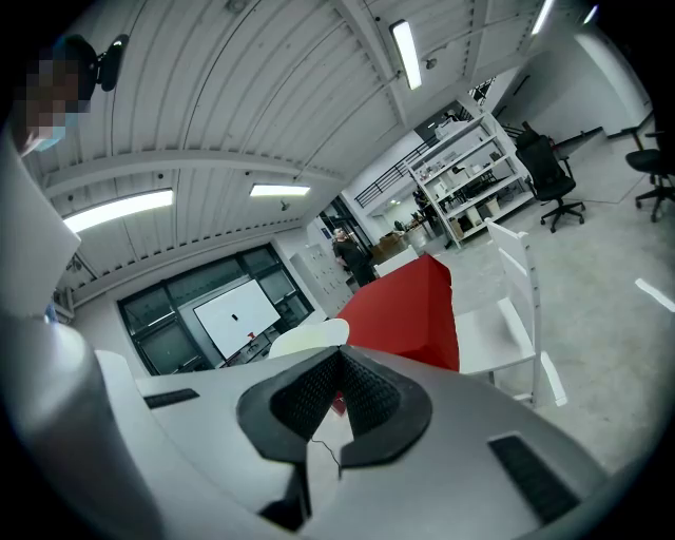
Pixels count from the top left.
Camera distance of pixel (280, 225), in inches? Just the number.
146.3
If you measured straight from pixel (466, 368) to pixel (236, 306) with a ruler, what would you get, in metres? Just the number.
2.605
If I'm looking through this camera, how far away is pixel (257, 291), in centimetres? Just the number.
245.9
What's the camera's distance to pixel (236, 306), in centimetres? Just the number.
210.2
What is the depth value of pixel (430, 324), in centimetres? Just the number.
38.4
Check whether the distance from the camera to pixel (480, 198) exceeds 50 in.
Yep.
